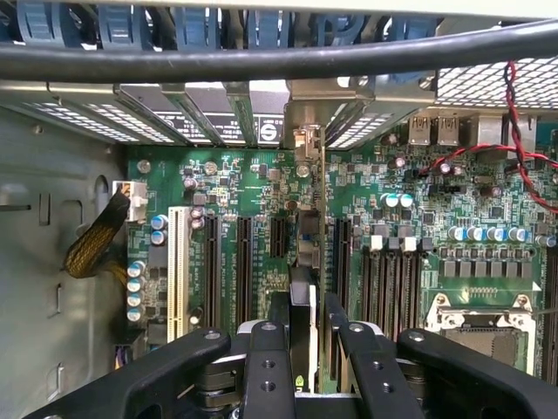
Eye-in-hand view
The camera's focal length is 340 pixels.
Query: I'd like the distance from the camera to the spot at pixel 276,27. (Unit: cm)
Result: Looks like 9.2 cm.
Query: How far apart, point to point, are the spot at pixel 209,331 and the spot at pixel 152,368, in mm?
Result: About 24 mm, straight-line.
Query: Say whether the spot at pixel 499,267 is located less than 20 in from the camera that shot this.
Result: yes
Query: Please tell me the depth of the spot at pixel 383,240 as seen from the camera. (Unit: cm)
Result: Approximately 20.8 cm.
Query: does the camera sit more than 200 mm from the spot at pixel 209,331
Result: no
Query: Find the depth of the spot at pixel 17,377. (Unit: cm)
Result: Close to 13.6 cm.
